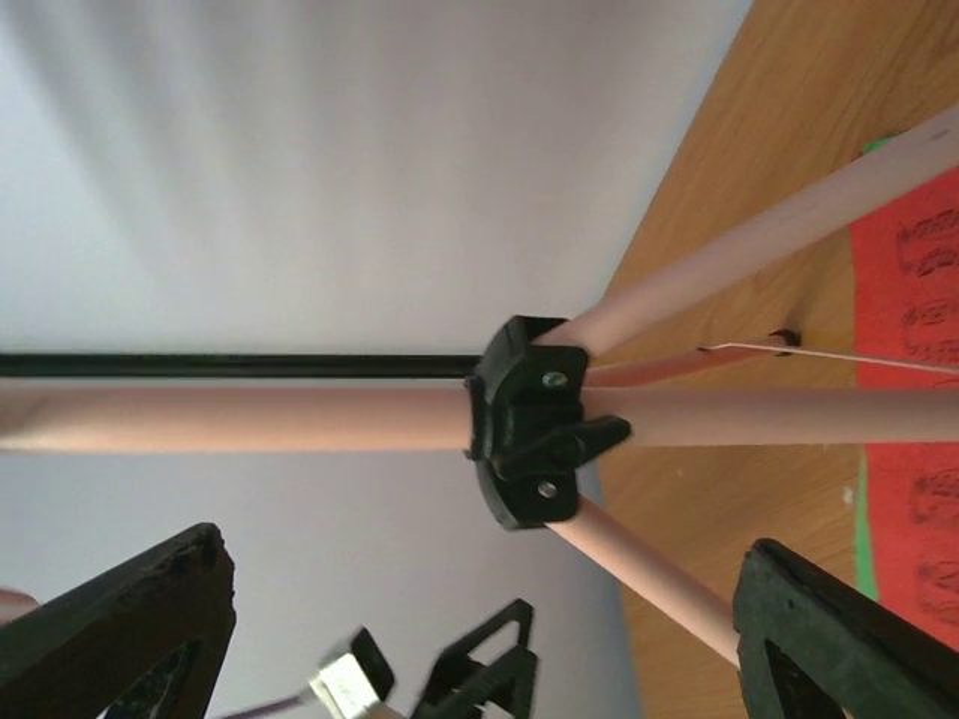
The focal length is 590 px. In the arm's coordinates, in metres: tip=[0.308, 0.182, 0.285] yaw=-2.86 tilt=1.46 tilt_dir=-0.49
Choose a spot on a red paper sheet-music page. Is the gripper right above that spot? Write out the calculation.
Red paper sheet-music page: at (907, 243)
Going straight down, the gripper lands: right of the picture
Offset right in the picture ≈ -0.163 m
Offset up in the picture ≈ 0.156 m
Picture right, in the arm's axes = (cos(yaw), sin(yaw)) = (cos(-2.86), sin(-2.86)) = (-0.961, -0.278)
Picture up, in the arm's axes = (-sin(yaw), cos(yaw)) = (0.278, -0.961)
Move = offset right × picture right + offset up × picture up = -0.163 × (-0.961, -0.278) + 0.156 × (0.278, -0.961) = (0.200, -0.105) m
New position = tip + move = (0.308, 0.182) + (0.200, -0.105) = (0.508, 0.077) m
Length of the move = √(0.200² + (-0.105)²) = 0.226 m
Lined up (within 0.02 m)? 0.226 ≥ 0.02, so no
